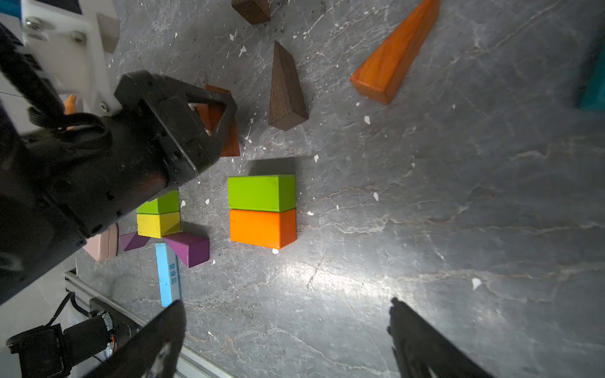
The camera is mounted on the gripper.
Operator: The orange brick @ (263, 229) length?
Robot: about 6.4cm
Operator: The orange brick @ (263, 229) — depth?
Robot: about 18.7cm
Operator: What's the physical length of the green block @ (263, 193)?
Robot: about 6.5cm
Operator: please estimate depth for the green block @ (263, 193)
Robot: about 18.6cm
